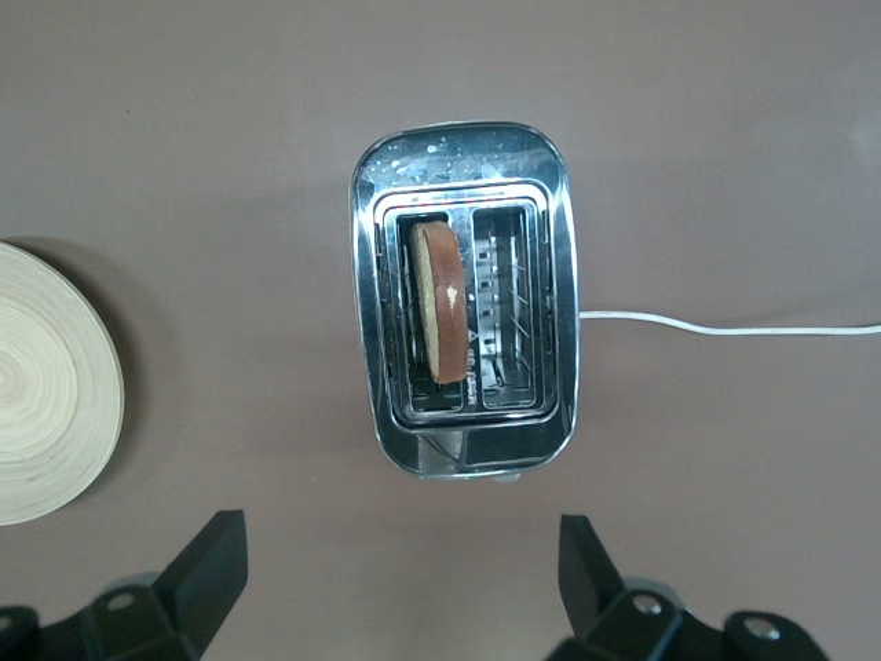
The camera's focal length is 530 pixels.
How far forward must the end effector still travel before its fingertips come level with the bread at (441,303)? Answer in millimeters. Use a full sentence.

Along the gripper's pointing direction, the bread at (441,303) lies ahead of the fingertips by 165 mm.

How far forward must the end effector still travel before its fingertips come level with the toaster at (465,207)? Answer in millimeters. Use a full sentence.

Along the gripper's pointing direction, the toaster at (465,207) lies ahead of the fingertips by 211 mm.

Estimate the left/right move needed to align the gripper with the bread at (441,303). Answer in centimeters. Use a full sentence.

Measured left/right from the fingertips, the bread at (441,303) sits 1.1 cm to the right.

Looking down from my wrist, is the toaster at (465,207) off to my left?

No

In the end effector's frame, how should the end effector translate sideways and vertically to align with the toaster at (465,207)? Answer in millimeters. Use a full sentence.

In gripper coordinates, pointing the fingers straight at the toaster at (465,207) calls for a shift of 28 mm to the right and 121 mm up.

